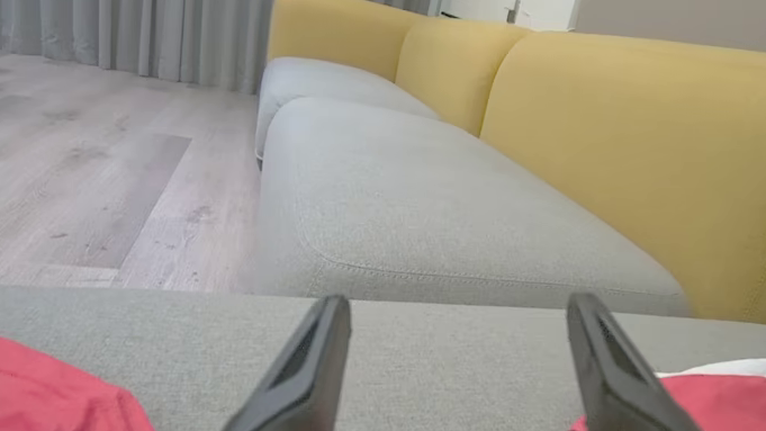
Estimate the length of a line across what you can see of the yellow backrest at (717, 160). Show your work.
Real span ≈ 40.5 cm
Edges: (690, 298), (739, 51)
Apparent span = sqrt((739 - 690)^2 + (298 - 51)^2) = 252 px
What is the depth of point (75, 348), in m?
0.290
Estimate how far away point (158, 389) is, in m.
0.275
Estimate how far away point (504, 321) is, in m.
0.446
